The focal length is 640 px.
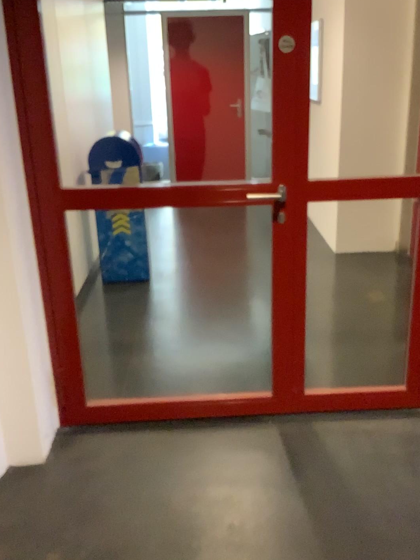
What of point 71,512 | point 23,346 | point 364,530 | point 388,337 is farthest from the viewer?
point 388,337

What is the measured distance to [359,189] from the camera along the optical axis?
2.66 metres

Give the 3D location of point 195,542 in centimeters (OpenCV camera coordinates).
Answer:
(-5, 90, 218)

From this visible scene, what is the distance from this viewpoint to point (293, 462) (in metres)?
2.60

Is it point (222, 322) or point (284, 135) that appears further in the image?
point (222, 322)

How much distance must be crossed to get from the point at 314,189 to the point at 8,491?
171cm

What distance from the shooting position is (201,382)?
10.8 ft

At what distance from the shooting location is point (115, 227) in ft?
16.0

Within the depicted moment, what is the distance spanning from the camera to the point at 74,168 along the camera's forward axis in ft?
14.4

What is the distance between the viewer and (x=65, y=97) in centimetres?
431

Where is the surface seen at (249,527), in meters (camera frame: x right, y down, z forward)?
(0.14, 0.88, 2.24)

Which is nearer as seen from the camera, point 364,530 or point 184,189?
point 364,530

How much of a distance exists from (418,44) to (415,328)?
121cm

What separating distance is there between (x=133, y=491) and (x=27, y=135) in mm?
1429

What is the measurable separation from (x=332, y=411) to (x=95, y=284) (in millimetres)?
2394

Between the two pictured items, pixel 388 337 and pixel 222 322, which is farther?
pixel 222 322

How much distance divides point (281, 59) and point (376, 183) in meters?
0.64

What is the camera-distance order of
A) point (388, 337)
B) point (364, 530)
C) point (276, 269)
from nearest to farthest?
point (364, 530)
point (276, 269)
point (388, 337)

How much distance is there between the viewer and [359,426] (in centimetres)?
284

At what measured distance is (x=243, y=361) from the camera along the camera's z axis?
3530mm

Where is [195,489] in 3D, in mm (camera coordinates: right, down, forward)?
(-54, 809, 2461)

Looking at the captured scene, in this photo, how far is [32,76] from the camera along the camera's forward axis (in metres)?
2.46

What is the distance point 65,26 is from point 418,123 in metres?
2.82
